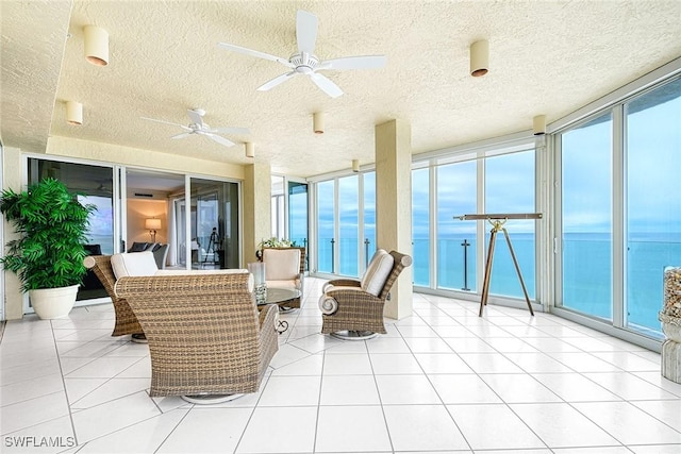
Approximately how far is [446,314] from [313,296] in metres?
2.39

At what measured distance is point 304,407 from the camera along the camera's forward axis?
1.95m

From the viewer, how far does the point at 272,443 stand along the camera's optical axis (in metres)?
1.63

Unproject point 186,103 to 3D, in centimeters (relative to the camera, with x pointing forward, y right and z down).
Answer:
(337, -174, -140)

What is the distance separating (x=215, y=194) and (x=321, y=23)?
5115 mm

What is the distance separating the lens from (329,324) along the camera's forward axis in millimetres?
3197

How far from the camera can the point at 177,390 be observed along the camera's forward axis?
6.38 feet

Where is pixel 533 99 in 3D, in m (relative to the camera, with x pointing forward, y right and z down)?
(3.42, 2.22, -1.47)

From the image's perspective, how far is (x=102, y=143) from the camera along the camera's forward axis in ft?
15.8

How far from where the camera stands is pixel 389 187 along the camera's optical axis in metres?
4.00

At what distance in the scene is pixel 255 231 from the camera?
6.43 metres

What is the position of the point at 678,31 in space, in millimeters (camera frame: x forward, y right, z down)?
(2256, 2566, -1487)

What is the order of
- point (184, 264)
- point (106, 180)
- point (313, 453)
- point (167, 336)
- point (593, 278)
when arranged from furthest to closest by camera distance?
1. point (184, 264)
2. point (106, 180)
3. point (593, 278)
4. point (167, 336)
5. point (313, 453)

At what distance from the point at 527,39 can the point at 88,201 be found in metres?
6.11

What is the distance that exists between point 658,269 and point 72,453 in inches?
191

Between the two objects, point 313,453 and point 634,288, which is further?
point 634,288

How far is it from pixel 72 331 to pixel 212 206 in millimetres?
3377

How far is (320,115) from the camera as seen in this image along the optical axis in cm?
365

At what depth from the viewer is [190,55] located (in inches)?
97.8

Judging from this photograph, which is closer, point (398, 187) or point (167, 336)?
point (167, 336)

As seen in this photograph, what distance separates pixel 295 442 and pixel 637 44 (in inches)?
151

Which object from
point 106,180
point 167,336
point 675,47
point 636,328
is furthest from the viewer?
point 106,180

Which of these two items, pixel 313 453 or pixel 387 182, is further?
pixel 387 182
